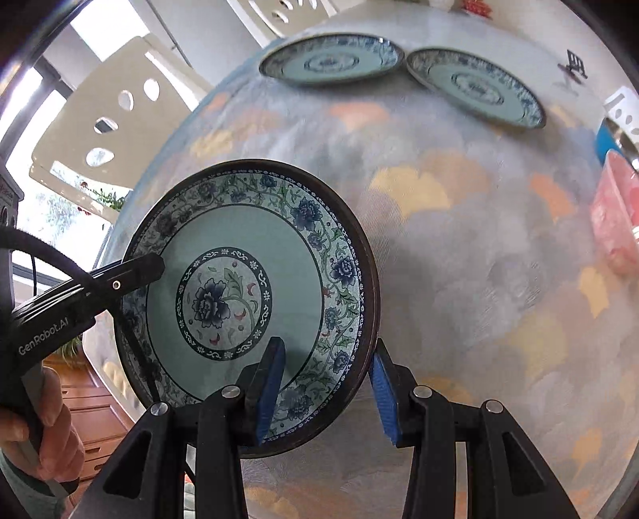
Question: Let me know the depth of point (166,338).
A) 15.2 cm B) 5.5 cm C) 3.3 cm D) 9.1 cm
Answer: A) 15.2 cm

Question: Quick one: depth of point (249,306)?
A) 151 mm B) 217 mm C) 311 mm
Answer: A) 151 mm

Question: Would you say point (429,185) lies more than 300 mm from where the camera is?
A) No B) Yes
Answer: A) No

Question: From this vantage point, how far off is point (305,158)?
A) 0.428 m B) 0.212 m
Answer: B) 0.212 m

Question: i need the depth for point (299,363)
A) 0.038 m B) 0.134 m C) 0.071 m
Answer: B) 0.134 m

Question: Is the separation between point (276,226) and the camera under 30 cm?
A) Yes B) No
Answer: A) Yes

